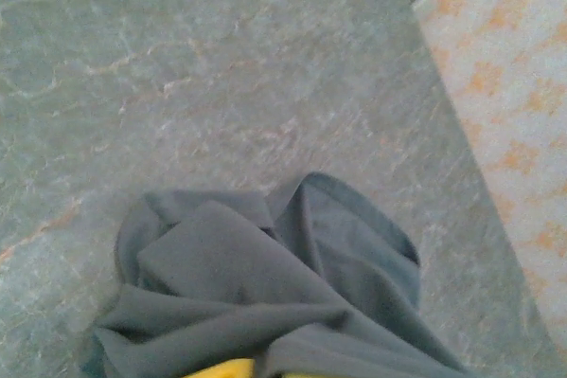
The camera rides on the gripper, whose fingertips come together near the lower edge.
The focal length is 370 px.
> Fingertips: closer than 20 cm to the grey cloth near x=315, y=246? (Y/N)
N.
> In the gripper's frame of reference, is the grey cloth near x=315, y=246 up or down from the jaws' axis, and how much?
Down 10.5 cm.
